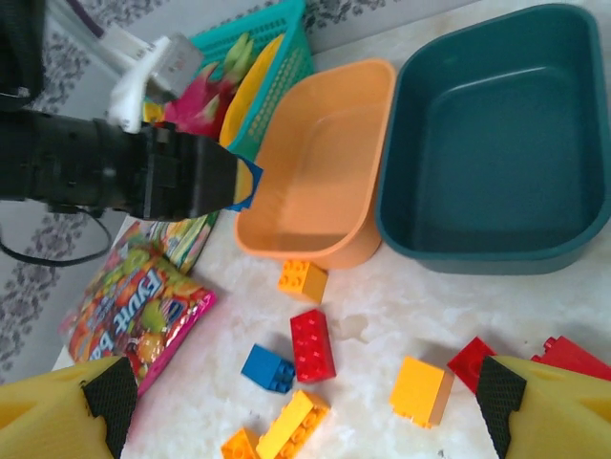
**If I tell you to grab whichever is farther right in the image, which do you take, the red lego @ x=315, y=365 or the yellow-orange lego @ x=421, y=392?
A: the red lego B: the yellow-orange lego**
B

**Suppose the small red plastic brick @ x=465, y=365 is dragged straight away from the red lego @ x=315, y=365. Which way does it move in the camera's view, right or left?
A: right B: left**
A

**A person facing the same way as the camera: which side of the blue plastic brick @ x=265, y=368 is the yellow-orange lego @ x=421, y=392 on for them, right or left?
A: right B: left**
A

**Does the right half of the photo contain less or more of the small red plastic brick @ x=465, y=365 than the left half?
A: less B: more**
B

